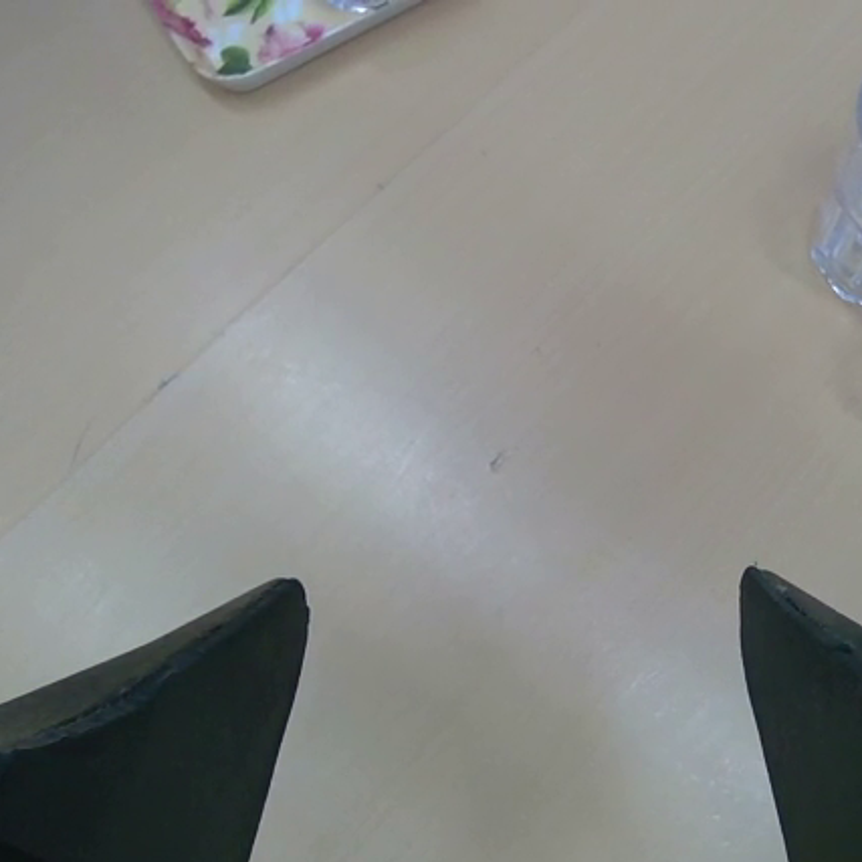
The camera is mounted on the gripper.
Is the flowered tray seen at (243, 41) left or right of the gripper, and by how much? No need to be exact. -> 151 millimetres to the left
how far till the fingertips are even with the flowered tray seen at (243, 41)
No need to be exact. -> 360 millimetres
